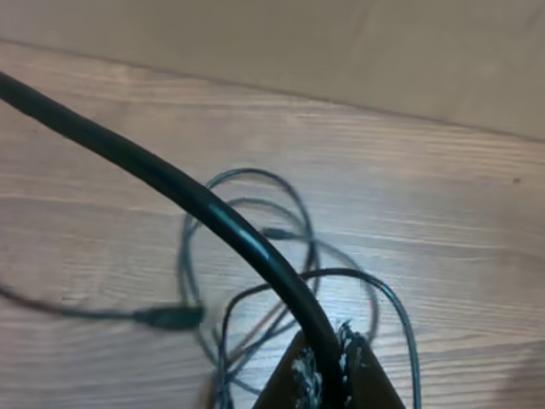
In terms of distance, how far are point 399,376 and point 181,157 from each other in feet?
1.065

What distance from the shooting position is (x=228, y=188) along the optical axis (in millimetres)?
512

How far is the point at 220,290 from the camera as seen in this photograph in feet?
1.572

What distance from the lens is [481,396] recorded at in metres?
0.470

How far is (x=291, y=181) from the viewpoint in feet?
1.711

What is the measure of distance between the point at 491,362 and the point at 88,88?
20.82 inches

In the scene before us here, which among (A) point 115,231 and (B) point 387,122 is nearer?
(A) point 115,231

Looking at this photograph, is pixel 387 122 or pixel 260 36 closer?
pixel 260 36

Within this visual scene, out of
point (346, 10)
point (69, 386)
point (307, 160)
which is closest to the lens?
point (346, 10)

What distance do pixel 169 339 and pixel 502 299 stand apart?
36.0 centimetres

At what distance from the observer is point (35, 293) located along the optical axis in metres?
0.464

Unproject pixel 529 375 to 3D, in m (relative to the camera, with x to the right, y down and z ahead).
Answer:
(0.283, 0.189, 0.482)

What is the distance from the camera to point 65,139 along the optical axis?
1.676 ft

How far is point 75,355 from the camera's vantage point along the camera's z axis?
1.479ft

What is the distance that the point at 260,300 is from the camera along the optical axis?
1.574ft

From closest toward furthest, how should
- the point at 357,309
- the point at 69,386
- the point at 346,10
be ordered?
the point at 346,10 < the point at 69,386 < the point at 357,309

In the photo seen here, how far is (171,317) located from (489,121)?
43.1 centimetres

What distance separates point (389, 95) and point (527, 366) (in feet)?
1.126

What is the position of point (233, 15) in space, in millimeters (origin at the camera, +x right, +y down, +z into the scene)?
(-36, -179, 444)

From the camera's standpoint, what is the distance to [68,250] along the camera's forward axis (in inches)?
18.82

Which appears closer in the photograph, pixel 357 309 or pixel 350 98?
pixel 357 309

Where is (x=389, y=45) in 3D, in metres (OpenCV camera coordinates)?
(0.115, -0.158, 0.446)

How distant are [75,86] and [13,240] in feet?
0.565
